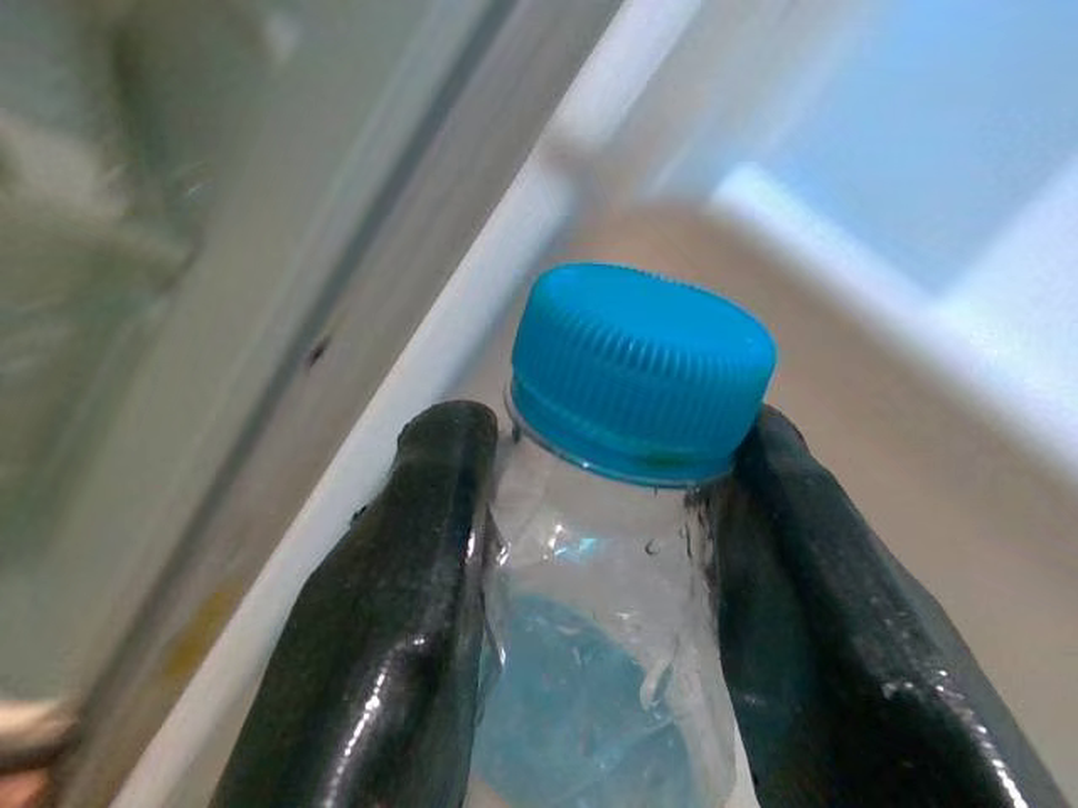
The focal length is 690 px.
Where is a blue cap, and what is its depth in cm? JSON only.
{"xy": [642, 371], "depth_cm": 7.1}
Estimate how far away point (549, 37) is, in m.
0.176
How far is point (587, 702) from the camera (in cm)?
9.5
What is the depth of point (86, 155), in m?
0.252
